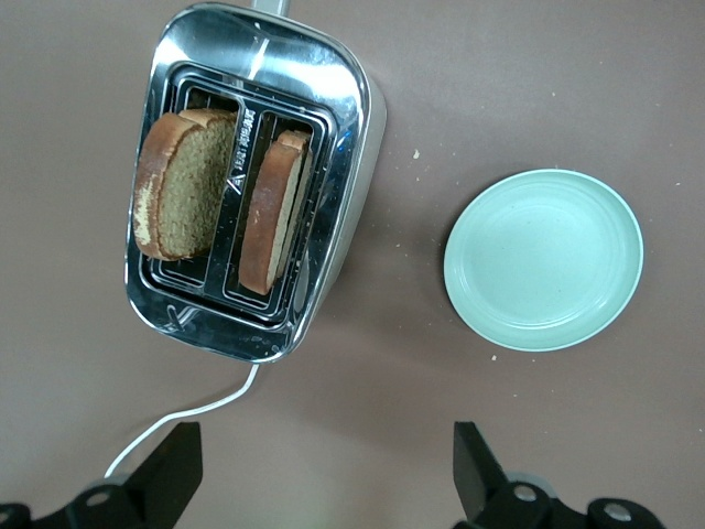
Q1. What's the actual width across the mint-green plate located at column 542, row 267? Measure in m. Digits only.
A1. 0.198

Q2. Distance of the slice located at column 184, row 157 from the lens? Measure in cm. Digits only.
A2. 26.9

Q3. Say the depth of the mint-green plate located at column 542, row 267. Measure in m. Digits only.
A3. 0.462

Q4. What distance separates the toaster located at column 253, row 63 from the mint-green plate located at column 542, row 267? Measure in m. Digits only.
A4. 0.354

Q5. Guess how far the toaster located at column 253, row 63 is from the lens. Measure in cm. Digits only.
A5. 26.9

